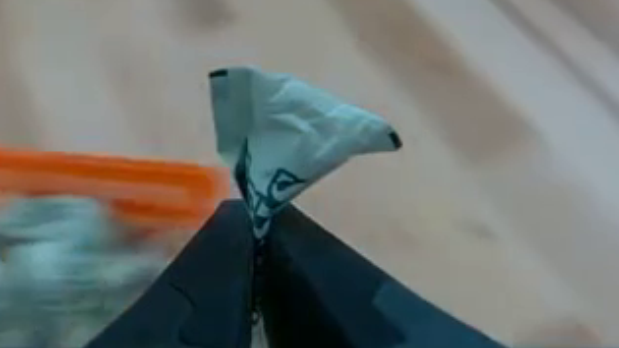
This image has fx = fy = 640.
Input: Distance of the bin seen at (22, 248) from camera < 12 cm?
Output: Nope.
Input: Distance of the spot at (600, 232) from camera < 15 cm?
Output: Nope.
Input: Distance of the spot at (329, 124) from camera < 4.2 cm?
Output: Nope.
